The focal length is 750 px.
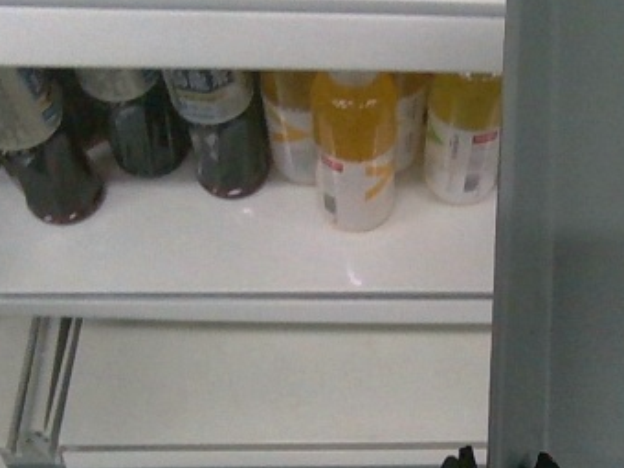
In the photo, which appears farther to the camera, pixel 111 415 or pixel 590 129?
pixel 111 415

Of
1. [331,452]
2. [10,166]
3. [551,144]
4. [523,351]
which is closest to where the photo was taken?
[523,351]

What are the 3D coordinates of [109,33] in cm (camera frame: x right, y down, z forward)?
(-8.8, -8.8, 36.1)

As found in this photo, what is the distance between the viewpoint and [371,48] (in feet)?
1.145

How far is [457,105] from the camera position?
0.531 meters

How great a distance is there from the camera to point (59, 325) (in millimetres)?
890

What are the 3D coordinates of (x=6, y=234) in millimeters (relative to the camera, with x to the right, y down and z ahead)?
(-249, 2, 663)

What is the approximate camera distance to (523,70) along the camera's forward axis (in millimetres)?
104

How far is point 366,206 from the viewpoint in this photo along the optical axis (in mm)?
595

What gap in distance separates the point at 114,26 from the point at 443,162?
0.959 feet

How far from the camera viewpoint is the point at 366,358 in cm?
82.6

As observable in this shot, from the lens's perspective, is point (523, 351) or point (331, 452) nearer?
point (523, 351)

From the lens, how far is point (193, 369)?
839 millimetres

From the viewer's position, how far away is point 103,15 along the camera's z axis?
1.181 feet

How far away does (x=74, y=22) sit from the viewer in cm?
36.2

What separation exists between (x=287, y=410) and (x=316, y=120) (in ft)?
1.226

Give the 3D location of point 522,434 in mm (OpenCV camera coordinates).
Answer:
(27, 25, 91)

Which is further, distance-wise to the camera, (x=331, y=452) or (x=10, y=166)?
(x=331, y=452)

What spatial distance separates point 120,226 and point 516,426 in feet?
1.954

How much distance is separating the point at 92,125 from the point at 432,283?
12.04 inches

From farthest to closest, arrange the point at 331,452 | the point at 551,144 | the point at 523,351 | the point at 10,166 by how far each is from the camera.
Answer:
the point at 331,452 → the point at 10,166 → the point at 551,144 → the point at 523,351

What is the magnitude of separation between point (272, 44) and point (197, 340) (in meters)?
0.557
